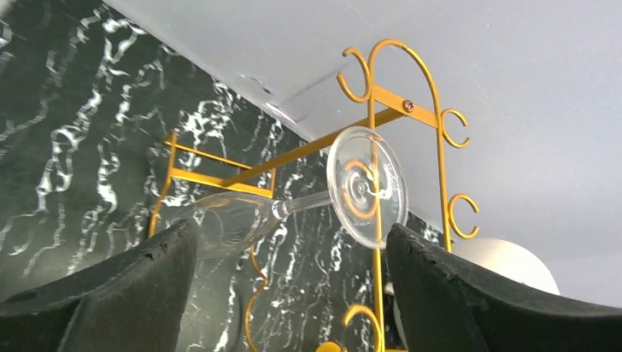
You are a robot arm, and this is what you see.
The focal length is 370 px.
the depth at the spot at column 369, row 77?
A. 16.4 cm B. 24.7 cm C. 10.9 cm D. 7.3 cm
B

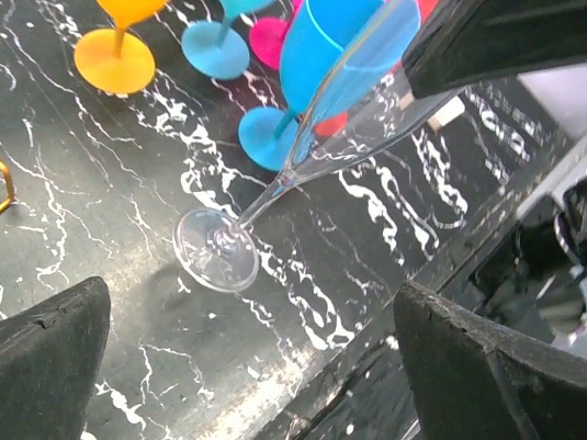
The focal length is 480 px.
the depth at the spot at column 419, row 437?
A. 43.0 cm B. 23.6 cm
A

